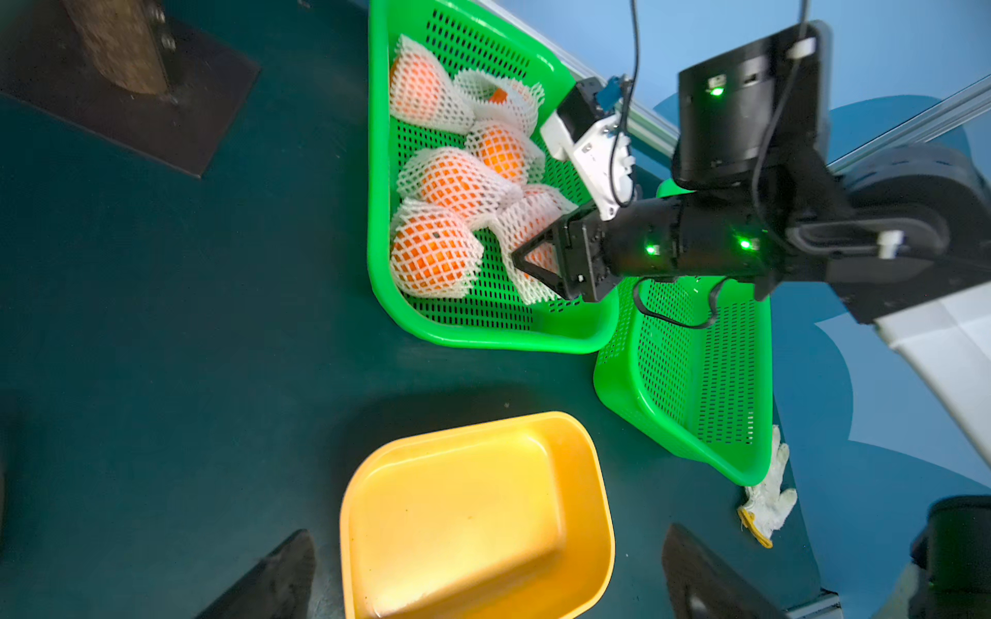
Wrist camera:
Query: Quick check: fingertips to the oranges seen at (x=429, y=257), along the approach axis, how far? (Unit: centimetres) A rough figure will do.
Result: 24 centimetres
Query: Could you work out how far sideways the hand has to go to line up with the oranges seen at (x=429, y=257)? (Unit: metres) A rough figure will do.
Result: Left by 0.05 metres
